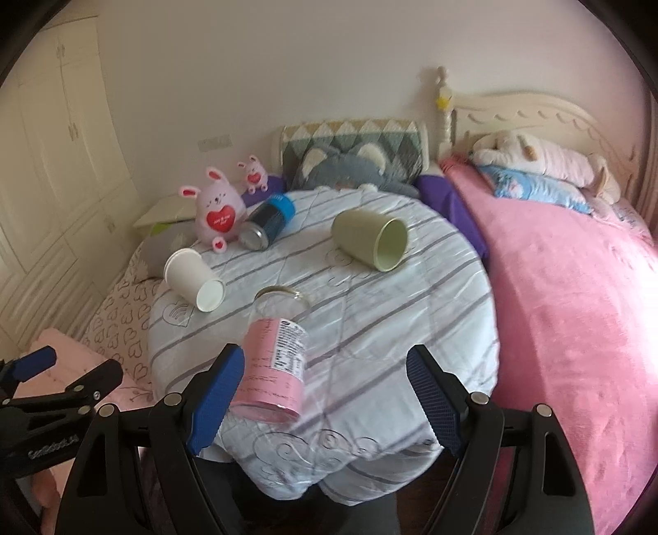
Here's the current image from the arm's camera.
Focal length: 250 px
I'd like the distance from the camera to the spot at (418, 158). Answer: I'd estimate 991 mm.
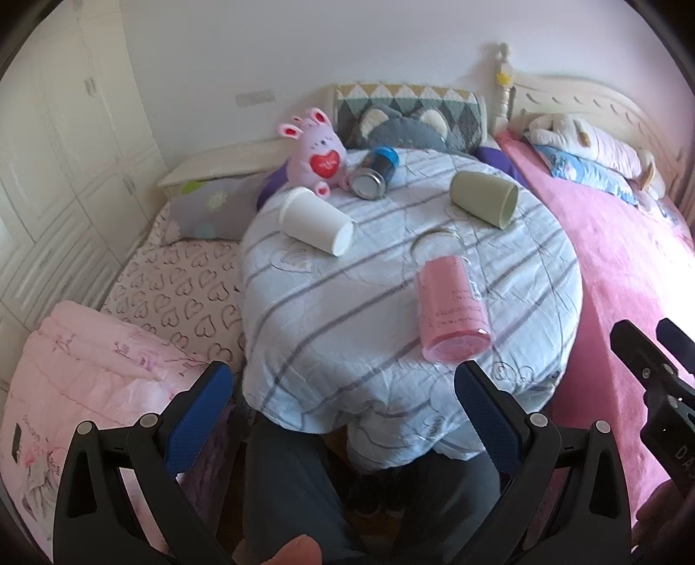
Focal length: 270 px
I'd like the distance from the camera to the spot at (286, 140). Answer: I'd estimate 1383 mm.
